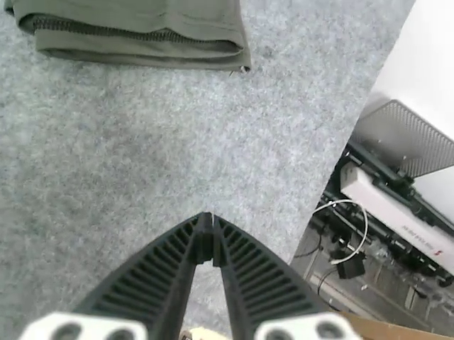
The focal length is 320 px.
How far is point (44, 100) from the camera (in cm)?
20.4
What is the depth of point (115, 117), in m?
0.214
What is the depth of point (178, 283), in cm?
9.6
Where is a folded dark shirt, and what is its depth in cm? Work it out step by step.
Position in the image: (135, 29)
Edge pixels: (34, 36), (245, 36)
Span in the image = 245 − 34 = 211 px
Actual span ≈ 14.0 cm
Depth = focal length × actual span / span in the image = 320 × 14.0 / 211 = 21.2 cm
